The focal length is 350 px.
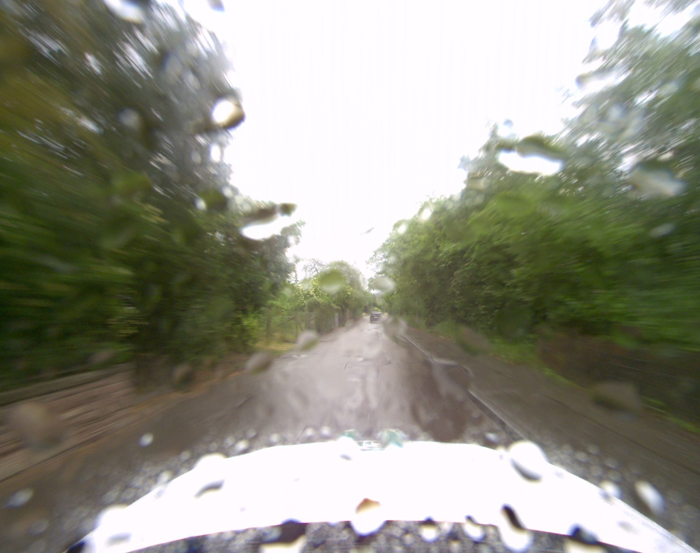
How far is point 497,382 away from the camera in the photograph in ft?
19.7

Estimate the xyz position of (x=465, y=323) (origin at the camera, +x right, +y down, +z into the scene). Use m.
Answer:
(4.96, 2.02, 14.50)

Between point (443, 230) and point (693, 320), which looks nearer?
point (693, 320)

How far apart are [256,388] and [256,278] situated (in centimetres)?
481

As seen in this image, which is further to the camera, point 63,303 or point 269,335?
point 269,335

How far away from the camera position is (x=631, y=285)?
5466mm

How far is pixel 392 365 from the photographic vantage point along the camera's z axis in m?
9.40

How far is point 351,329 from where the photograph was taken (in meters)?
29.4

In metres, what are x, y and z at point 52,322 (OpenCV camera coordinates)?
(-3.13, 0.49, 3.80)

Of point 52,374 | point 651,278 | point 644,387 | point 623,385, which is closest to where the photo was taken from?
point 52,374

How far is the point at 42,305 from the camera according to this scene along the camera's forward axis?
11.6 ft

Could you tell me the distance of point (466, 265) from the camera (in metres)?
11.0

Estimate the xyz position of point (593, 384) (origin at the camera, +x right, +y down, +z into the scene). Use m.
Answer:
(3.80, 1.65, 5.08)

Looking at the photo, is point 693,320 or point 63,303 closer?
point 693,320

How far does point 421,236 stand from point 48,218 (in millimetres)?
15198

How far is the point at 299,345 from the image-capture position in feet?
50.8

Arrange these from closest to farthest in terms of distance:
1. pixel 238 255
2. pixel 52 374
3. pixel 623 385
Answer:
pixel 52 374
pixel 623 385
pixel 238 255

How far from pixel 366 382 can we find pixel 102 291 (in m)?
4.89

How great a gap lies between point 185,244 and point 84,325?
2.63m

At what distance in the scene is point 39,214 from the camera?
343cm

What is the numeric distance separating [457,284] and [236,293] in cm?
718

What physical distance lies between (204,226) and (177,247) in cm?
387

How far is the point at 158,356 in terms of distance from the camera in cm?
628
